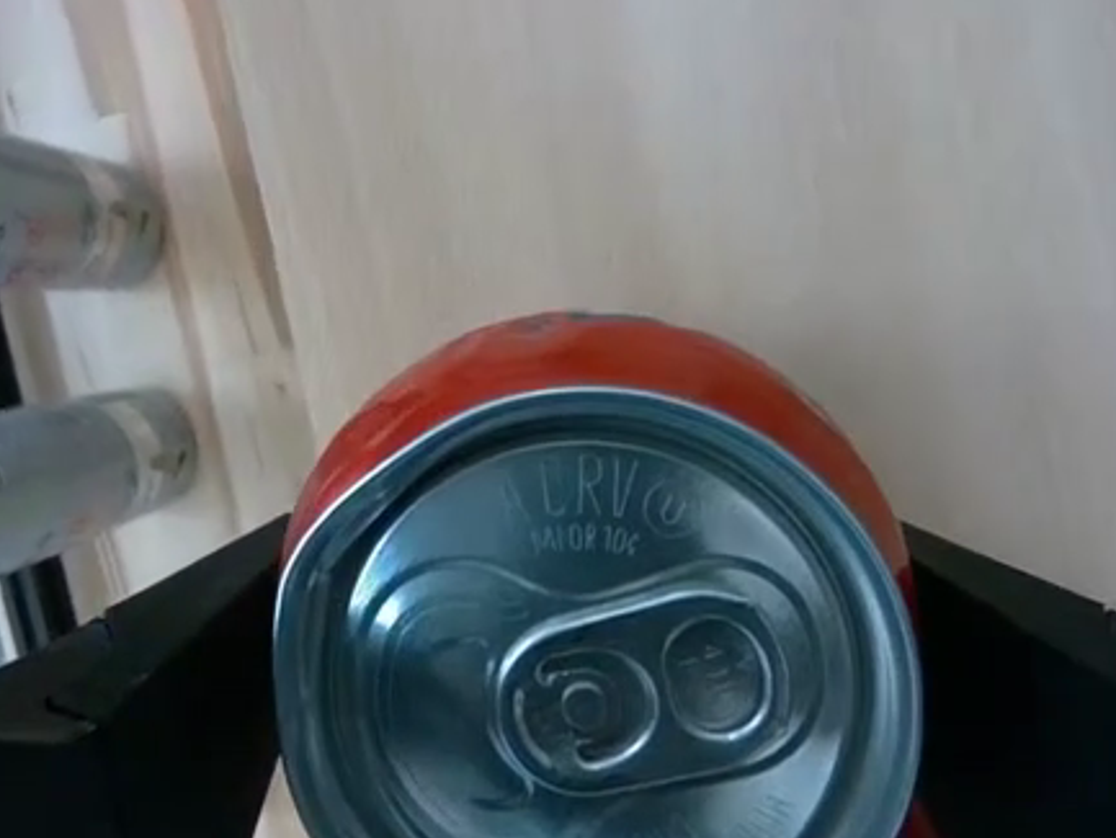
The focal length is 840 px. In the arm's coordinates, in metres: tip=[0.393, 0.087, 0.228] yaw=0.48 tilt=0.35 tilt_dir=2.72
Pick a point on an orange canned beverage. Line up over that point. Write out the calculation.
Orange canned beverage: pixel (599, 656)
Spot straight below the gripper: (582, 552)
Error right in the picture: about 0.007 m
Error up in the picture: about 0.001 m
Picture right, in the arm's axes = (cos(yaw), sin(yaw)) = (cos(0.48), sin(0.48)) = (0.887, 0.462)
Picture up, in the arm's axes = (-sin(yaw), cos(yaw)) = (-0.462, 0.887)
Move = error right * picture right + error up * picture up = 0.007 * (0.887, 0.462) + 0.001 * (-0.462, 0.887) = (0.006, 0.004) m
Goal = tip + move = (0.393, 0.087) + (0.006, 0.004) = (0.399, 0.091) m
Length of the move = sqrt(0.006^2 + 0.004^2) = 0.007 m
Lined up already (within 0.02 m)? 0.007 < 0.02, so yes
